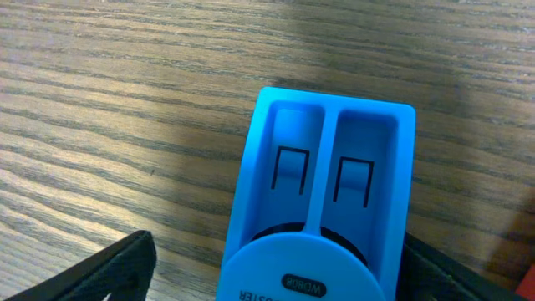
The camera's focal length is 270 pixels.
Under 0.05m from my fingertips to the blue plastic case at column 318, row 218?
yes
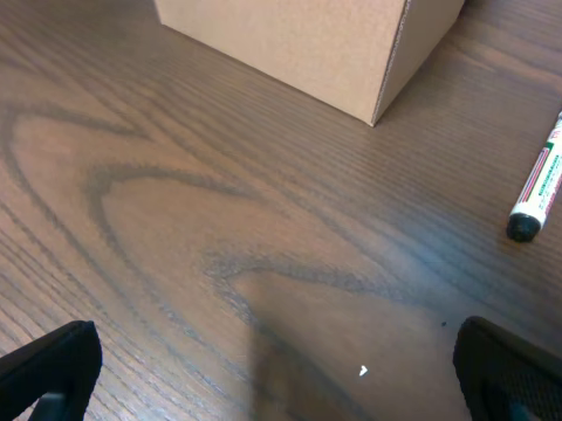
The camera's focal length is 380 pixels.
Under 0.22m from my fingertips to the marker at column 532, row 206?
yes
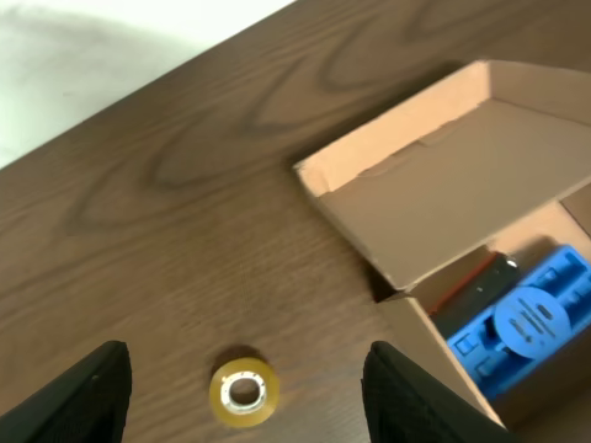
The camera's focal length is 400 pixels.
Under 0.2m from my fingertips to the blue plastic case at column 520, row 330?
no
